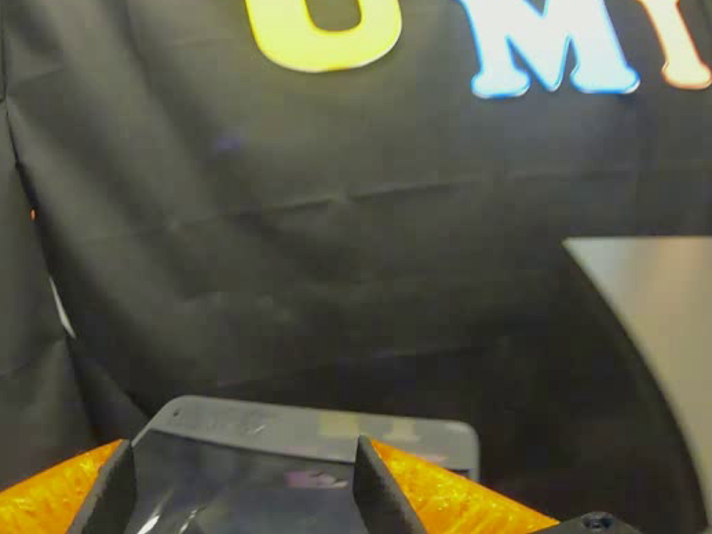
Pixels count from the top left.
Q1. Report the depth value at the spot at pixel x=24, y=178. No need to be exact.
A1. approximately 55 centimeters

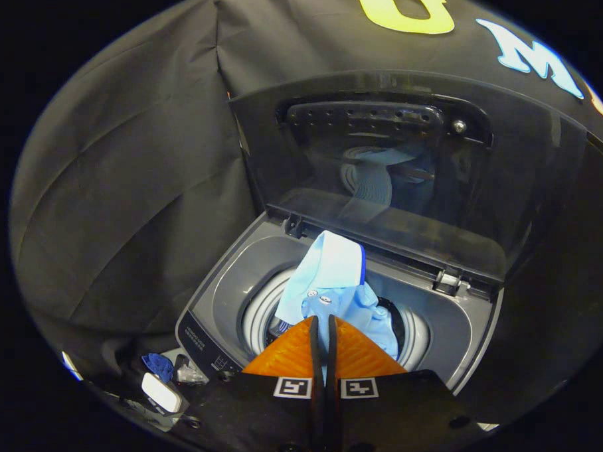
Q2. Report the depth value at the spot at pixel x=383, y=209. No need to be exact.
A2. approximately 22 centimeters

